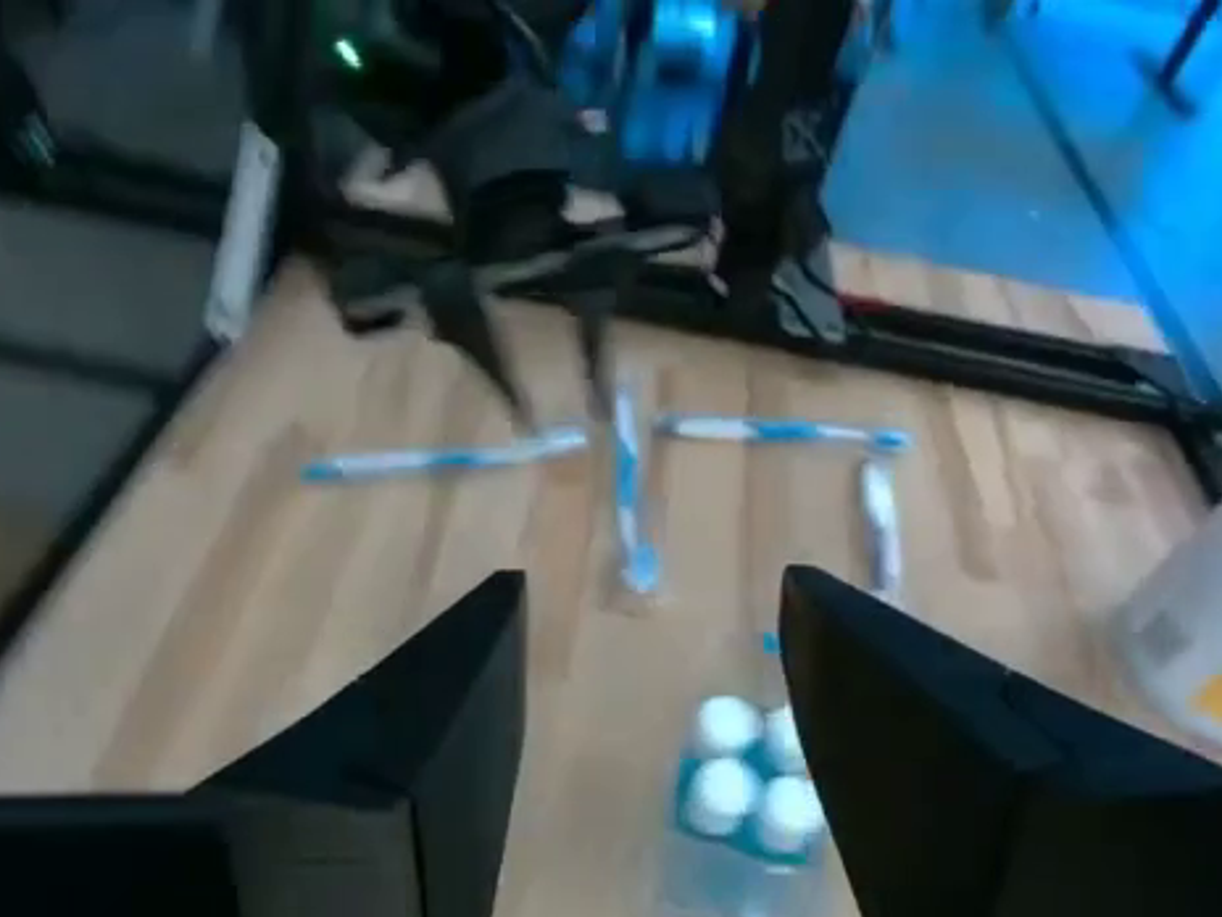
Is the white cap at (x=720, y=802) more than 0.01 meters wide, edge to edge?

yes

